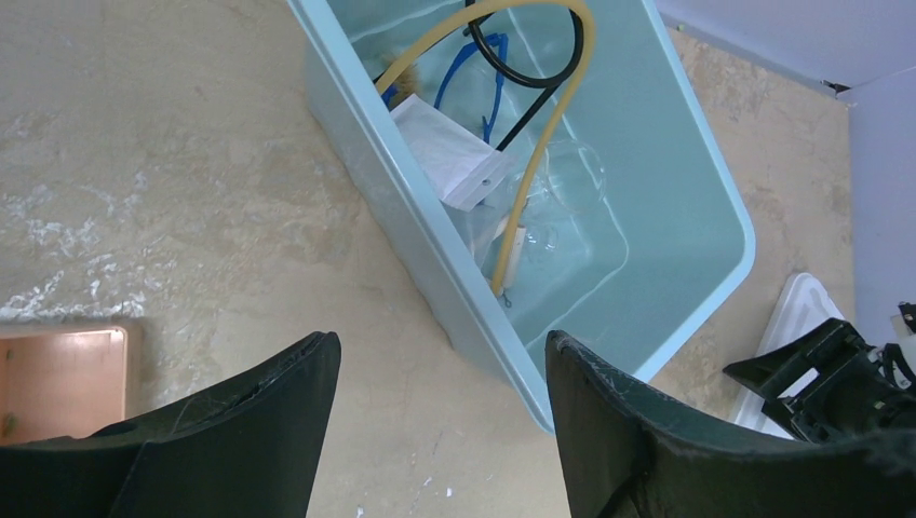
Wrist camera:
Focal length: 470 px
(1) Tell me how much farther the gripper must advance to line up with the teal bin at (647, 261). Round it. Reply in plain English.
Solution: In the pointing direction, the distance still to close between the jaws and the teal bin at (647, 261) is 18 centimetres.
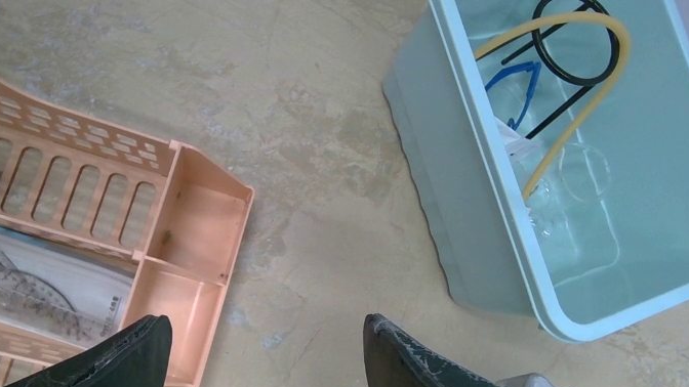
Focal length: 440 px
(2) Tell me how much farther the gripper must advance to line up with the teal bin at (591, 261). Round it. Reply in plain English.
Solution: In the pointing direction, the distance still to close between the jaws and the teal bin at (591, 261) is 21 centimetres.
